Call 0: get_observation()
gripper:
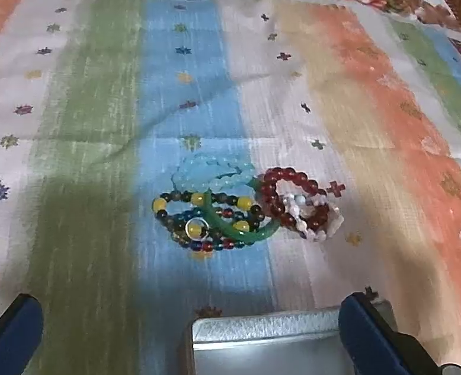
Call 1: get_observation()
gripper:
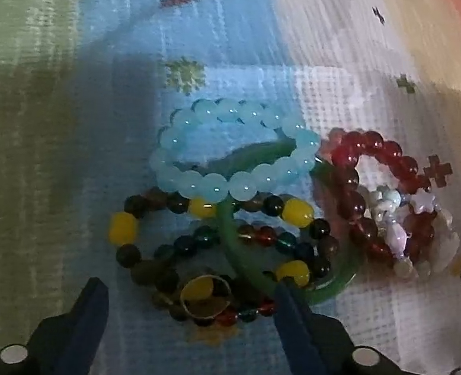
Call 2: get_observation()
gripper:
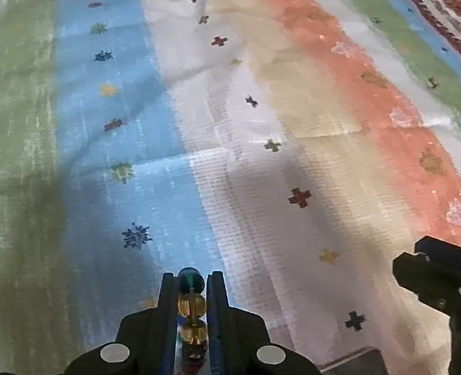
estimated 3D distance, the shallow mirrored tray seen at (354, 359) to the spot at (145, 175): 8.8 inches
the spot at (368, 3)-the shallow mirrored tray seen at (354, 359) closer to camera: the shallow mirrored tray seen at (354, 359)
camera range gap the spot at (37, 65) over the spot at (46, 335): 5.8 inches
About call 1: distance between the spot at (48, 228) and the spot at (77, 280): 1.0 inches
